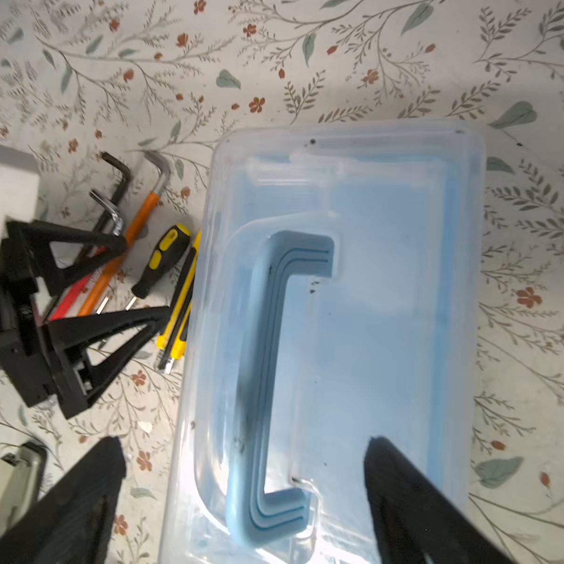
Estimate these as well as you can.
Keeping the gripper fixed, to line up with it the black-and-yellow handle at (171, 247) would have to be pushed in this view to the right.
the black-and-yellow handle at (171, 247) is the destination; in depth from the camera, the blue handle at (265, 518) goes farther
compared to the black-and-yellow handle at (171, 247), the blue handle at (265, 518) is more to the right in this shot.
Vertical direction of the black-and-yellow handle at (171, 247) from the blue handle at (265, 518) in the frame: up
